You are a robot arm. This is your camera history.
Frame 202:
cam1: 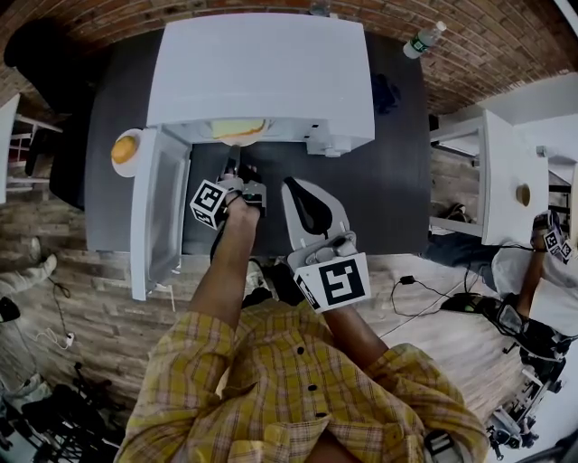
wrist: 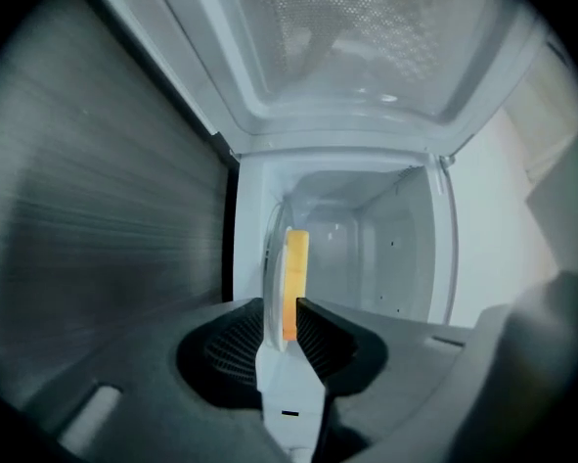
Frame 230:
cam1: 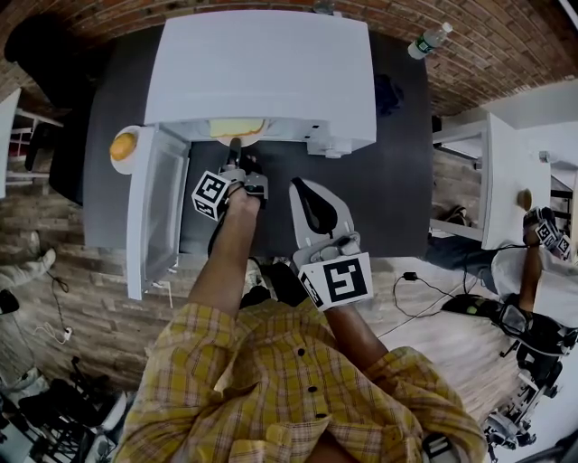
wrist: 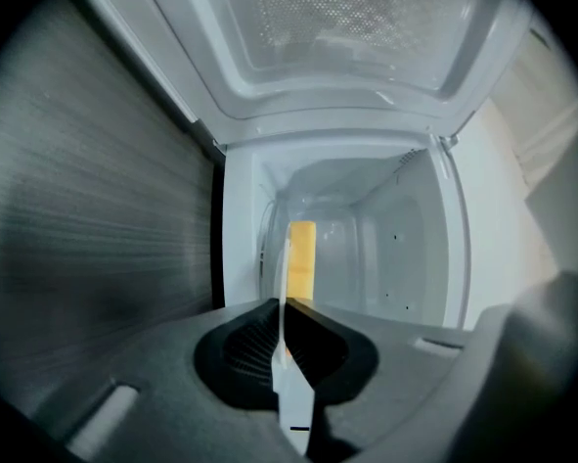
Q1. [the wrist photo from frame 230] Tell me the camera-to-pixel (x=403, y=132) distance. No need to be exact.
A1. 10 cm from the camera.

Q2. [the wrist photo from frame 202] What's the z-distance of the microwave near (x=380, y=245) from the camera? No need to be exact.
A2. Estimated at 29 cm.

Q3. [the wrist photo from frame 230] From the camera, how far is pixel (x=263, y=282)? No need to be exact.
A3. Looks like 14 cm.

